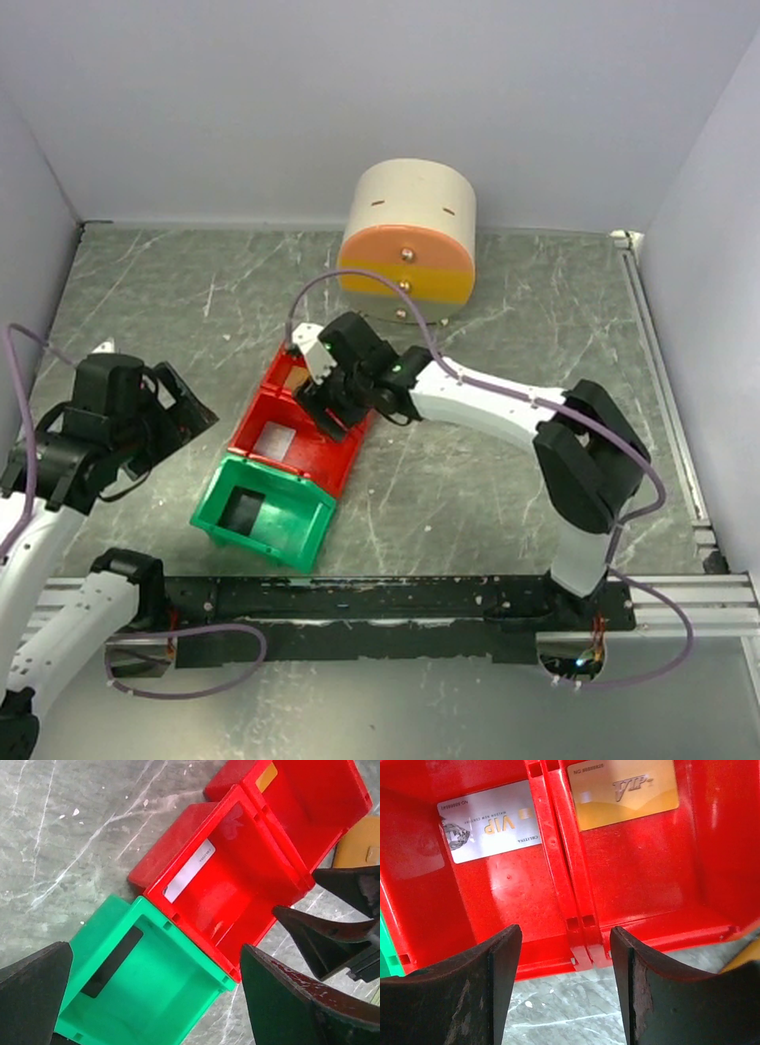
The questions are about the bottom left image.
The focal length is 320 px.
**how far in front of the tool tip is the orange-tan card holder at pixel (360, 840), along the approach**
27.8 centimeters

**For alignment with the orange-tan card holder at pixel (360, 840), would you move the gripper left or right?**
Right

